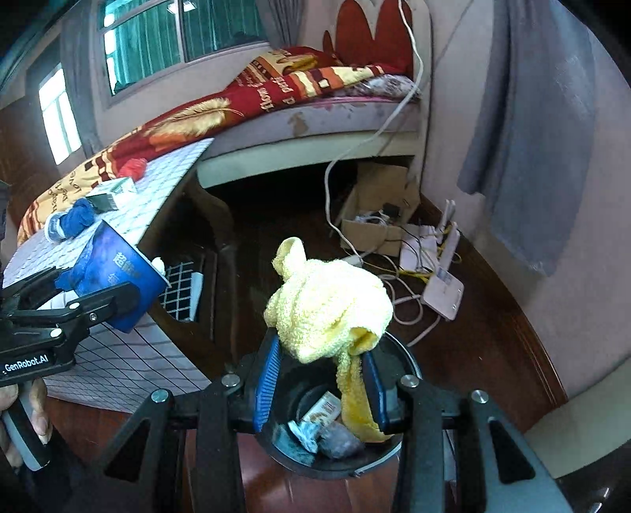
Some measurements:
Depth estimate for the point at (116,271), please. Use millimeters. The distance from the camera to the point at (116,271) is 111 mm.
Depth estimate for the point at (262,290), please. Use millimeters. The distance from the camera to the point at (262,290) is 727 mm.
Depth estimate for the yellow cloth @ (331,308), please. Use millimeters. The distance from the camera to the yellow cloth @ (331,308) is 93 mm.
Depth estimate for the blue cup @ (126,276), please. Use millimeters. The distance from the camera to the blue cup @ (126,276) is 116 mm.
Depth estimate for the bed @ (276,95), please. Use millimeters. The distance from the camera to the bed @ (276,95) is 545 mm.
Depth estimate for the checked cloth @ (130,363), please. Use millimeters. The distance from the camera to the checked cloth @ (130,363) is 276 mm.
